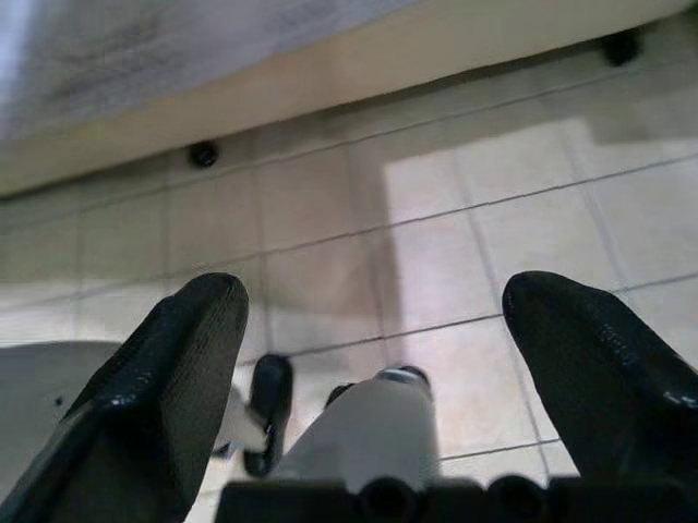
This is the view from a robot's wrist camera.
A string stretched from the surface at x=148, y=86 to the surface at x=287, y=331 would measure thirty-nine centimetres.
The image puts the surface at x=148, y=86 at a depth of fifty-five centimetres.
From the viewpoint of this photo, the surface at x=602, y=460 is seven centimetres away.
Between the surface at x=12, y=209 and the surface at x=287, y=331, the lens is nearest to the surface at x=287, y=331.
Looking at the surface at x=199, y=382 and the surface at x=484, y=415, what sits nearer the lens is the surface at x=199, y=382.
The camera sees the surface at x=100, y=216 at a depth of eighty-five centimetres.
